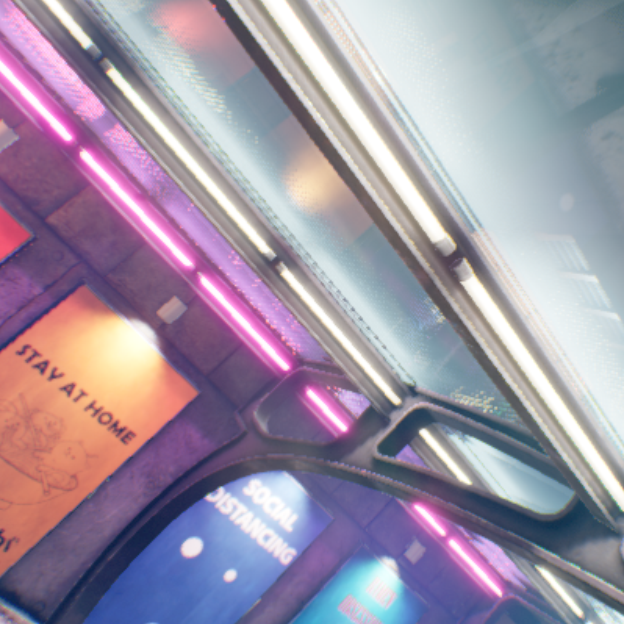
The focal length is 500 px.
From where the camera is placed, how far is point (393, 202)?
7.95ft

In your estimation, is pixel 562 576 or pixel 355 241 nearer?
pixel 562 576

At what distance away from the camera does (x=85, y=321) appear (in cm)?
843

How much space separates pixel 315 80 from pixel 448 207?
868mm

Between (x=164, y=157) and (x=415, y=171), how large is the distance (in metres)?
3.09

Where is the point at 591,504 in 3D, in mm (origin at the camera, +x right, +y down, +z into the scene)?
(1840, 1253, 3162)

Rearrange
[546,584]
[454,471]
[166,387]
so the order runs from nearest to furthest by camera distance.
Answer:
1. [454,471]
2. [546,584]
3. [166,387]

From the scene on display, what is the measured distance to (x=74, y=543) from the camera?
359 inches

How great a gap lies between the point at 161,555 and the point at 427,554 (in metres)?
5.76

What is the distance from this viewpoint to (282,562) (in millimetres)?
10205

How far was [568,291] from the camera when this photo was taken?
1738 cm

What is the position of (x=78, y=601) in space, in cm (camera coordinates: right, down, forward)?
(-321, 404, 757)

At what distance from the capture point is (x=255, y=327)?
8.38 meters

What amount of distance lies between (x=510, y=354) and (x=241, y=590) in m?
9.19

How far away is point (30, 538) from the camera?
876 cm

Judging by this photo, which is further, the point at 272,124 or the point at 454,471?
the point at 272,124

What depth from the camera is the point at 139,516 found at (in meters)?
8.36

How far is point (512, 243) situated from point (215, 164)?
13906 millimetres

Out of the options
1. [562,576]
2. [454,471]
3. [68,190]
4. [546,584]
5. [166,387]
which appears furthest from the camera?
[166,387]

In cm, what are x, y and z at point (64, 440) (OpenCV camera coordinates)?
(-394, 205, 865)

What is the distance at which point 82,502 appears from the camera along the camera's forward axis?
894 cm

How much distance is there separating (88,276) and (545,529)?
7510 mm
